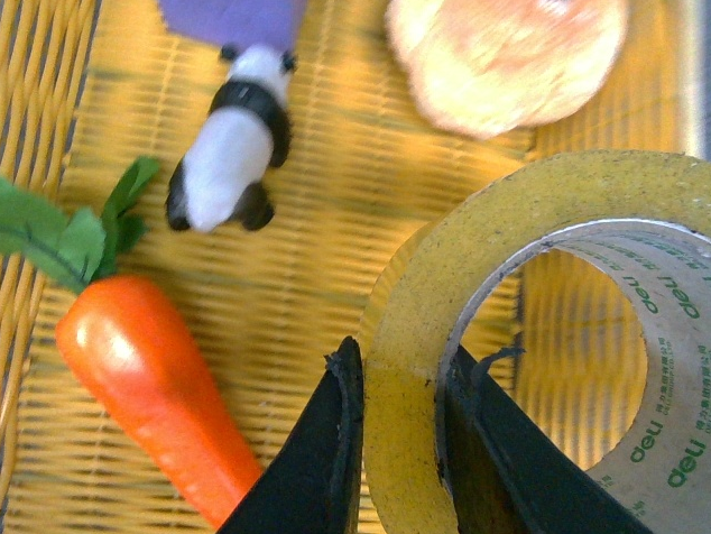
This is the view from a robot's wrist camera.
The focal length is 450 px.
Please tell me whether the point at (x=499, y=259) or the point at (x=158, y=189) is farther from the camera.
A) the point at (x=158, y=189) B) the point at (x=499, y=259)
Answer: A
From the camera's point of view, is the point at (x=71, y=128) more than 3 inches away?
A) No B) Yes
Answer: B
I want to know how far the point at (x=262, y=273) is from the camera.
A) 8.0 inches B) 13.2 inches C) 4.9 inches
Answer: A
